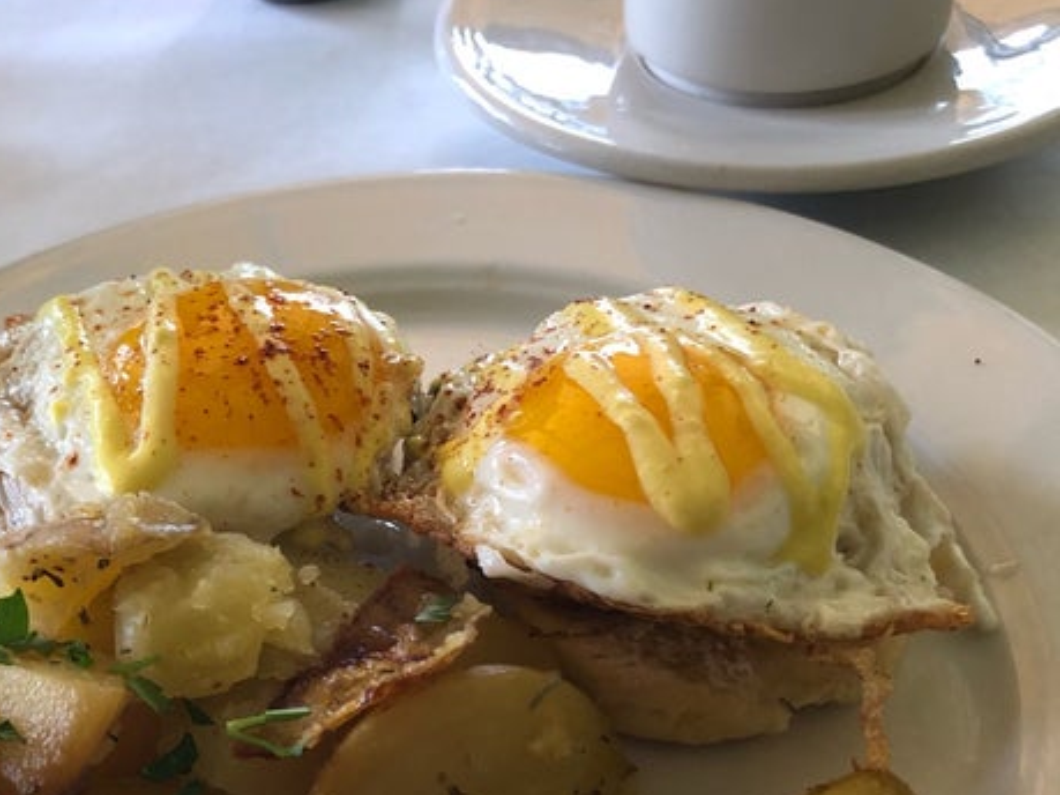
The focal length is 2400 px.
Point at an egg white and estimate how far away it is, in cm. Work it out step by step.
Pixel: (751, 535)
Edge pixels: (451, 521), (950, 525)
Span in pixels = √((950 - 451)² + (525 - 521)²) = 499 px
True span ≈ 7.9 cm
Depth = focal length × true span / span in pixels = 2400 × 7.9 / 499 = 38.0 cm
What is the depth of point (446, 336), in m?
0.470
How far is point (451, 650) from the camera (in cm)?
35.9
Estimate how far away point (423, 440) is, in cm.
41.4
